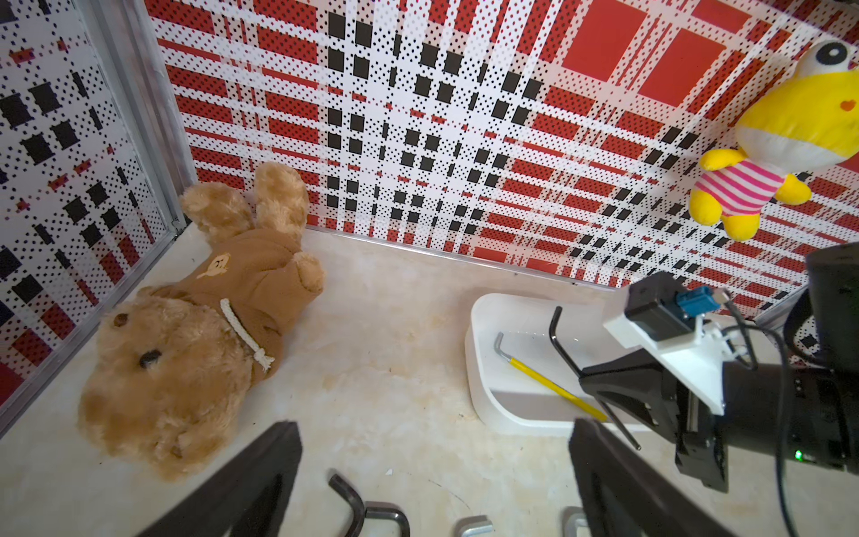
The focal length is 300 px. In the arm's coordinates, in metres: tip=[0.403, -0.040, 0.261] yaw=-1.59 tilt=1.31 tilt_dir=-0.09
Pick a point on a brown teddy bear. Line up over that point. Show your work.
Brown teddy bear: at (189, 343)
Going straight down, the gripper lands: below the image
Offset right in the image ~ -0.164 m
Offset up in the image ~ 0.105 m
Image right, in the arm's axes = (cos(yaw), sin(yaw)) = (cos(-1.59), sin(-1.59)) = (-0.019, -1.000)
Image up, in the arm's axes = (-sin(yaw), cos(yaw)) = (1.000, -0.019)
Move = offset right * image right + offset up * image up = -0.164 * (-0.019, -1.000) + 0.105 * (1.000, -0.019) = (0.108, 0.162) m
Goal = tip + move = (0.403, -0.040) + (0.108, 0.162) = (0.511, 0.122) m
Length of the move = sqrt(0.108**2 + 0.162**2) = 0.195 m
Lined up already (within 0.02 m)? 0.195 >= 0.02, so no
